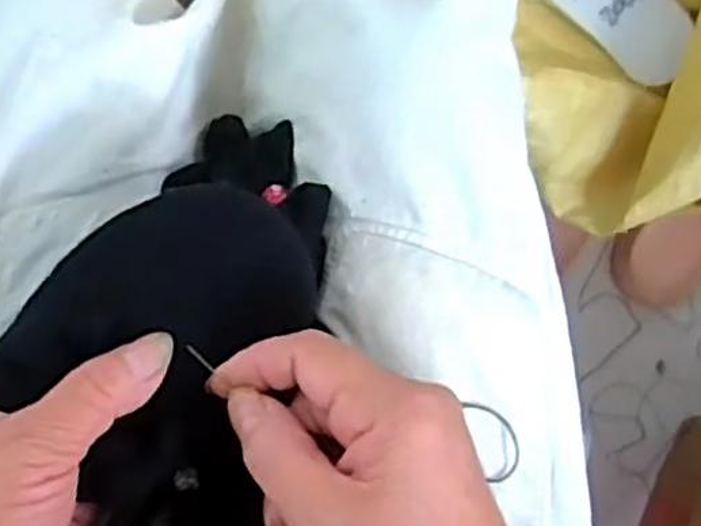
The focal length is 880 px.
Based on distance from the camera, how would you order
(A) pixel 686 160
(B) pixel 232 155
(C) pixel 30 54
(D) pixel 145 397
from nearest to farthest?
(D) pixel 145 397 → (C) pixel 30 54 → (B) pixel 232 155 → (A) pixel 686 160

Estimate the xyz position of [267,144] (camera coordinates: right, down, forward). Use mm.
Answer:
(-39, -56, 412)

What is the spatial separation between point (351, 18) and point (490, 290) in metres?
0.135

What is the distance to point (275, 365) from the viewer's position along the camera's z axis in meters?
0.313

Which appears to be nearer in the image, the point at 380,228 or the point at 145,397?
the point at 145,397

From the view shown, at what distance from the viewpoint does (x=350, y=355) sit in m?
0.300

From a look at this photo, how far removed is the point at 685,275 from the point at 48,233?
65.9 cm

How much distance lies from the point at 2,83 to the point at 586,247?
0.599 meters

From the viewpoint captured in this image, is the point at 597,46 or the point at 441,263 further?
the point at 597,46

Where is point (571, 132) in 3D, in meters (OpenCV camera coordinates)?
(0.165, -0.098, 0.648)

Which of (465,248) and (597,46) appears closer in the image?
(465,248)

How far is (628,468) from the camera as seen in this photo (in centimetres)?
85.8

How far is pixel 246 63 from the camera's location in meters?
0.447

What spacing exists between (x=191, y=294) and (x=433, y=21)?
6.51 inches

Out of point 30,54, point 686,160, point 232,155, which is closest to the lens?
point 30,54

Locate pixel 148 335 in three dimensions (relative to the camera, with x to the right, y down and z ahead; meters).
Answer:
(-0.072, 0.026, 0.319)

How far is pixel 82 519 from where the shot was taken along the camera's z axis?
337 mm

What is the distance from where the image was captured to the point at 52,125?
1.204 ft

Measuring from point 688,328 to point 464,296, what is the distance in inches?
22.13

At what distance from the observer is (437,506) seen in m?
0.285

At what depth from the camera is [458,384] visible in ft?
1.247

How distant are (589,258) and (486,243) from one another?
480 mm

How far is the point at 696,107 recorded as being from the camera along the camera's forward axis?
0.607 m
